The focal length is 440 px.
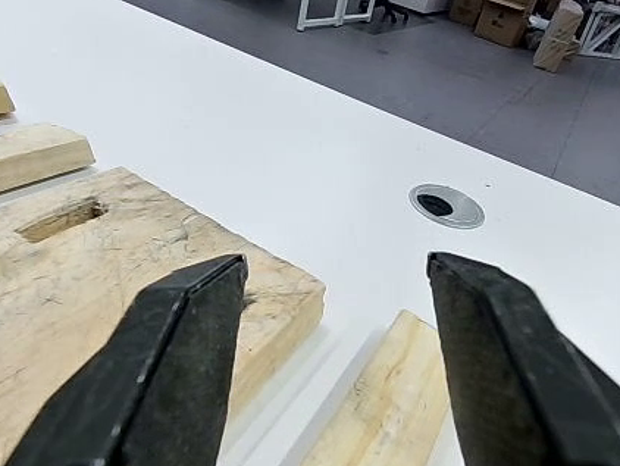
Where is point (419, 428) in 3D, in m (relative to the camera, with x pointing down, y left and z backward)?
(0.070, -0.039, -0.157)

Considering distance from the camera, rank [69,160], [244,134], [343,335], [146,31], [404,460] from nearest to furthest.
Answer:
1. [404,460]
2. [343,335]
3. [69,160]
4. [244,134]
5. [146,31]

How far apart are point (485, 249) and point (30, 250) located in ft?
0.84

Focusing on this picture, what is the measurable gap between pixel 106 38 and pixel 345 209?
35.0 centimetres

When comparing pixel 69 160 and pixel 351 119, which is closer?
pixel 69 160

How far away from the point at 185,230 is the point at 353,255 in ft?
0.33

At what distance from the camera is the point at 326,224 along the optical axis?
0.29 meters

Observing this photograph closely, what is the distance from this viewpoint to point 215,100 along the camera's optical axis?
1.350 feet

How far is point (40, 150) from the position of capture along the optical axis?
0.880 feet

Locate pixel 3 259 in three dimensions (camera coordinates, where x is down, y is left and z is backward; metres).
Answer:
(0.010, 0.119, -0.183)

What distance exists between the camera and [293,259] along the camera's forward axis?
0.836 ft

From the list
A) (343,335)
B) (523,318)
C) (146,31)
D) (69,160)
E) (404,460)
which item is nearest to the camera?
(523,318)

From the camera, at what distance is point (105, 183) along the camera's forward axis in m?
0.24

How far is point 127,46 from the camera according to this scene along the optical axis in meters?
0.48

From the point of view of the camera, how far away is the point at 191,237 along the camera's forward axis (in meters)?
0.21

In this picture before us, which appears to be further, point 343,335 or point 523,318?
point 343,335

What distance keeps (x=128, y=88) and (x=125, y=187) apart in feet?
0.66

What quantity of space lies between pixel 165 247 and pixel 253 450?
9.3 centimetres

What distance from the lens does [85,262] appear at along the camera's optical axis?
0.617ft

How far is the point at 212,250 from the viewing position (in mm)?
206

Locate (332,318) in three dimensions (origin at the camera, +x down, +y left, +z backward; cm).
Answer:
(4.3, -1.2, -22.2)

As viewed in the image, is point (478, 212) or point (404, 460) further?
point (478, 212)

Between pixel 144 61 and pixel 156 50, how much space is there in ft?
0.12
